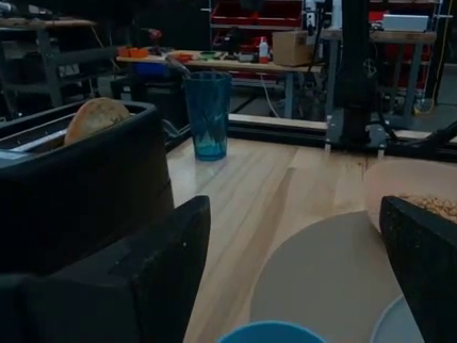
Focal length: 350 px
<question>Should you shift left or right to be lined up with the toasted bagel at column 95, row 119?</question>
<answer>Left, no doubt.</answer>
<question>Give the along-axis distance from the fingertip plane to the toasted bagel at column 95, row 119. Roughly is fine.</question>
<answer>25 centimetres forward.</answer>
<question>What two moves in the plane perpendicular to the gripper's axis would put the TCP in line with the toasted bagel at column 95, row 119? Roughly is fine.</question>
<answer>Move the gripper 19 centimetres left and 3 centimetres down.</answer>
